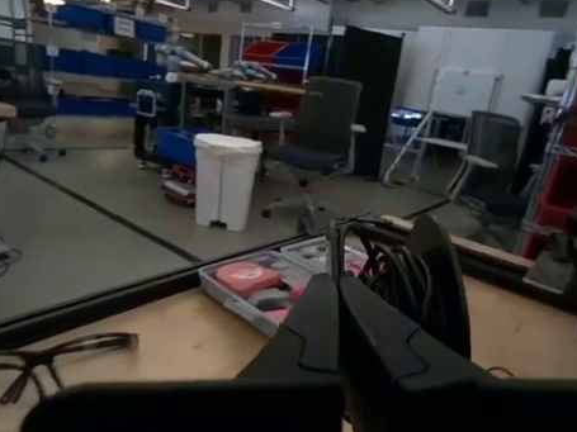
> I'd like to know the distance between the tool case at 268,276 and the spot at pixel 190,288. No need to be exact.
0.1 m.
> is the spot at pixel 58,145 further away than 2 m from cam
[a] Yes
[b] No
[a] Yes
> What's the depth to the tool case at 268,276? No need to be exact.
0.5 m.
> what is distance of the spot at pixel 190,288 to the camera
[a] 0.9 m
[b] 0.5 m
[b] 0.5 m
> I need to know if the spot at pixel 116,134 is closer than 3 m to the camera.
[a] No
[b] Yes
[a] No
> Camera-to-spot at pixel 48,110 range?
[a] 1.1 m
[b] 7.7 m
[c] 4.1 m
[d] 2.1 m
[c] 4.1 m
